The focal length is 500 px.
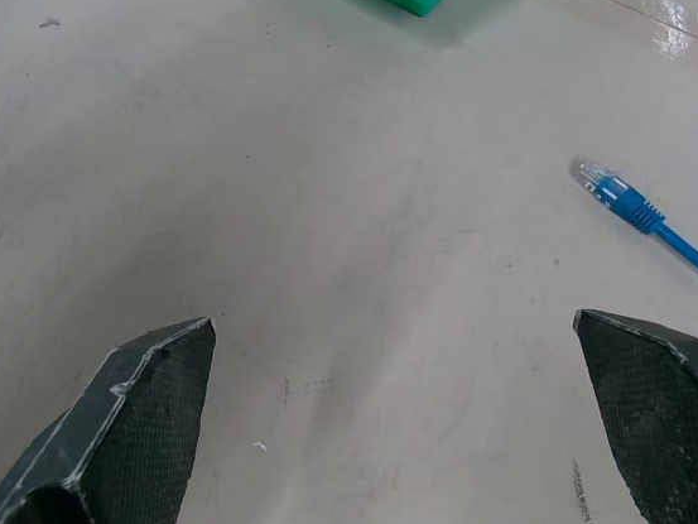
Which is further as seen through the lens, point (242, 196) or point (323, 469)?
point (242, 196)

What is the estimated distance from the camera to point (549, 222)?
21.0 centimetres

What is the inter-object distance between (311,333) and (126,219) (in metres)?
0.081

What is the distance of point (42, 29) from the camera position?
0.742ft

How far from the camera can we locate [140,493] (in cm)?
6.7

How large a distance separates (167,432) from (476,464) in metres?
0.113

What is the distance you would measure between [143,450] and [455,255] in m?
0.148

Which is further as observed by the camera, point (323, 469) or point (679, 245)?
point (679, 245)

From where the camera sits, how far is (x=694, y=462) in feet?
0.218

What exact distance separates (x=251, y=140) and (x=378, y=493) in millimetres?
144

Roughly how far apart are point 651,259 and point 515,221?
6.0cm

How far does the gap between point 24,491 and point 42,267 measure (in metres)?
0.135

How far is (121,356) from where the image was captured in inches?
2.91

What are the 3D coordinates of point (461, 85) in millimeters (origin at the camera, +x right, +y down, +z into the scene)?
(55, -86, 245)

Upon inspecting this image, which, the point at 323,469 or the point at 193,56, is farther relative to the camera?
the point at 193,56

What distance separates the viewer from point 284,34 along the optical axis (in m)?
0.245

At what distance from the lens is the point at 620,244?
0.209 meters

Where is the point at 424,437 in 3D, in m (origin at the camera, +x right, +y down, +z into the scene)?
(0.025, 0.057, 0.160)

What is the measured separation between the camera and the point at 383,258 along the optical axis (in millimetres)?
191

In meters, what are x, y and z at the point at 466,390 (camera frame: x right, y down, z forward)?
(0.040, 0.044, 0.169)

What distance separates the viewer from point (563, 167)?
22.6 centimetres
